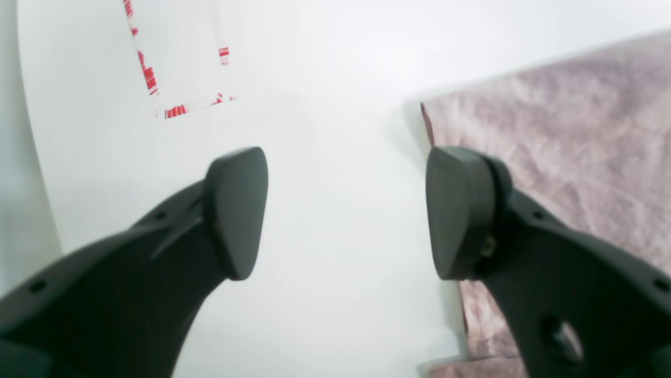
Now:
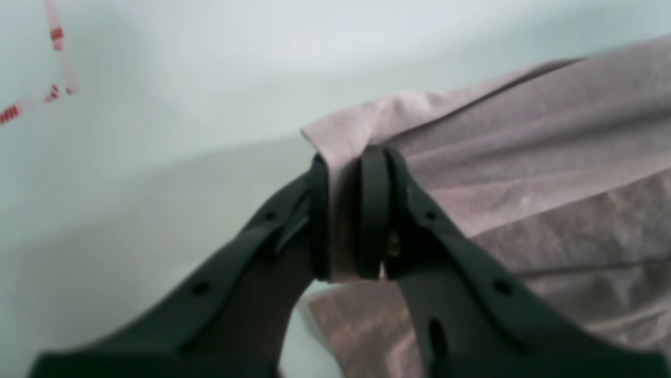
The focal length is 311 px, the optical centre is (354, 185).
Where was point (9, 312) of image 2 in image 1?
hidden
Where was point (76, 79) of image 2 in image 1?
[237, 90]
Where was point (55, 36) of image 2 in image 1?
[222, 53]
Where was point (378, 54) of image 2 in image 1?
[492, 81]
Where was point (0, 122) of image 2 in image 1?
[167, 117]
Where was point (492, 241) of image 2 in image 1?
hidden
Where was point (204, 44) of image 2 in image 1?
[344, 66]
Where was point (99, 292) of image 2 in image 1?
hidden
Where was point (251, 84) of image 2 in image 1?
[379, 100]
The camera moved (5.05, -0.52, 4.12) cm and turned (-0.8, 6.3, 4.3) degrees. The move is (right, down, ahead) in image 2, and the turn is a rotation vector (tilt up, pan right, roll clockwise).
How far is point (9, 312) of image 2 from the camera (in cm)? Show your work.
Match in image 1: hidden, so can't triangulate
Depth by eye ≈ 22.1 cm
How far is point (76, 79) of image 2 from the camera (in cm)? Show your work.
Match in image 1: (237, 90)
Lens distortion: small
Corrected for the turn = (237, 90) rotated by (0.8, -6.3, -4.3) degrees = (188, 91)
Parallax in x = 188 − 76 = 112 px
Pixels from centre = 188 − 354 = -166 px
Depth = (focal length × move right − pixels from centre × move ahead) / parallax = (311 × 5.05 − (-166) × 4.12) / 112 = (1570.55 − (-683.92)) / 112 = 2254.47 / 112 = 20.1 cm
